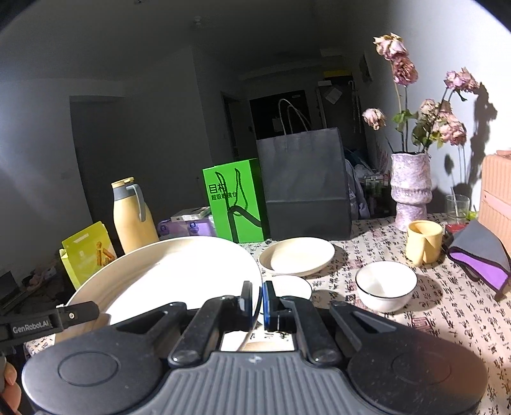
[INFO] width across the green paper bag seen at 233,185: 0.19 metres
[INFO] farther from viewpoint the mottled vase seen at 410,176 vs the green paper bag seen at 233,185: The green paper bag
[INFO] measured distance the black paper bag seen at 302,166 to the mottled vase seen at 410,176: 0.33 metres
